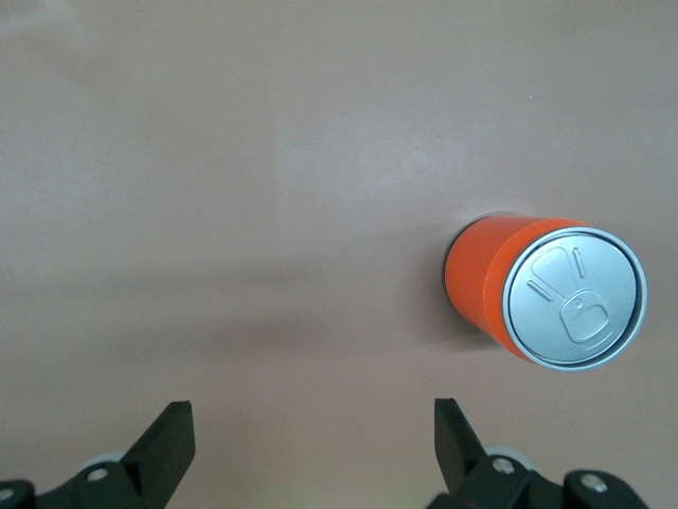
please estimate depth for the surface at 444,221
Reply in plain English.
The depth of the surface at 444,221 is 25.4 inches.
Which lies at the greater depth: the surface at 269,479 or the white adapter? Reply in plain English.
I can't spot any white adapter.
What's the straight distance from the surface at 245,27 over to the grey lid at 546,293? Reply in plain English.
From the surface at 245,27 to the grey lid at 546,293 it is 21.7 inches.
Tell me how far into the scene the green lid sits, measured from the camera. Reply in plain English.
I don't see any green lid in this image.
